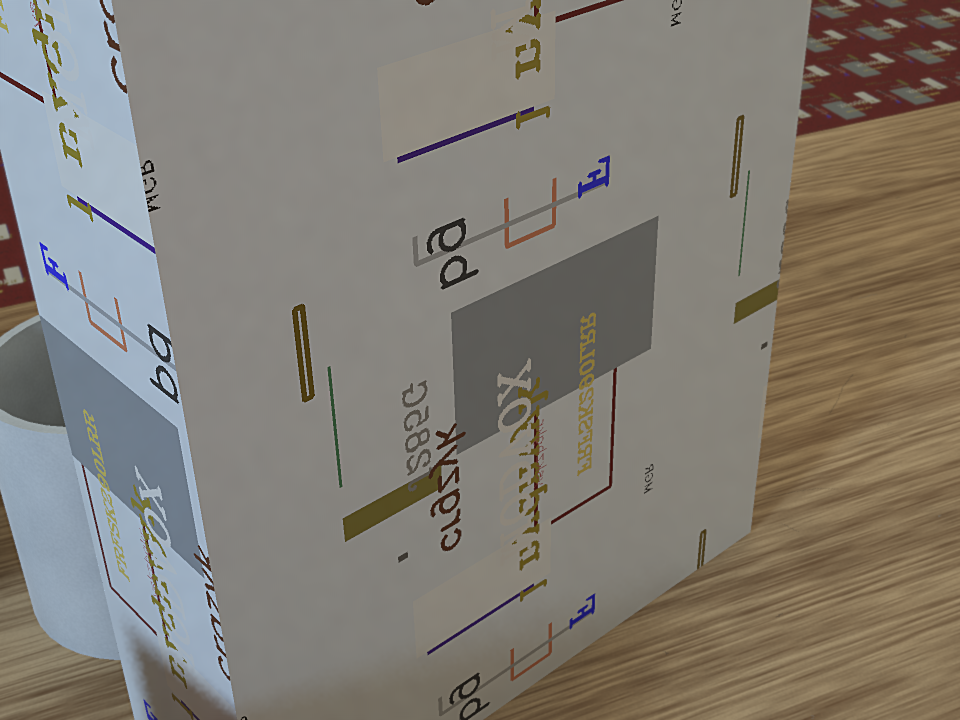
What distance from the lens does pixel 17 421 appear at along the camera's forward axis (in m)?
0.33

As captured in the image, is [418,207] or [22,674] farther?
[22,674]

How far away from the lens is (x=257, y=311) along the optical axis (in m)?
0.24

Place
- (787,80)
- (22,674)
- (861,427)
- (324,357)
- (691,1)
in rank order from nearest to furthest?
(324,357), (691,1), (787,80), (22,674), (861,427)

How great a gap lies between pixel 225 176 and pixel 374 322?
1.95 inches

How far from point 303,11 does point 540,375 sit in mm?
112

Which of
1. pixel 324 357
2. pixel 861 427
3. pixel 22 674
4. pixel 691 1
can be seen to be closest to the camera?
pixel 324 357

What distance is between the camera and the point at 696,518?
0.38 metres

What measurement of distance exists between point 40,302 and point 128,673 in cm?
10.7

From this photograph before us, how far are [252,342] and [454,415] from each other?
2.40 inches

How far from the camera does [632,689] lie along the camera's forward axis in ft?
1.16

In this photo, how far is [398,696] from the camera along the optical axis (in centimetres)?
31.7

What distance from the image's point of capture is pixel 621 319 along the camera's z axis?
316mm

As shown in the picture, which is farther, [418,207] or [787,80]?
[787,80]

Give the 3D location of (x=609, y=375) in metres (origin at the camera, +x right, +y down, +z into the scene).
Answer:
(0.031, 0.004, 0.322)

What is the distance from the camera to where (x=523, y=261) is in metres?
0.28

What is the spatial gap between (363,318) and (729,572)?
17.9 cm

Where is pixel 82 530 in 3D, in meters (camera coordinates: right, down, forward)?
(-0.102, 0.044, 0.343)

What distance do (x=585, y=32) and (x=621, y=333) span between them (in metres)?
0.08

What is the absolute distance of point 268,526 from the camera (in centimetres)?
26.4

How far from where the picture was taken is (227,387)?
0.24 m

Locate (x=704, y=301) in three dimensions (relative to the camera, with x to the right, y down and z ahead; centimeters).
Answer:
(5.7, -1.5, 33.8)

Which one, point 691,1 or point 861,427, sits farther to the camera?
point 861,427
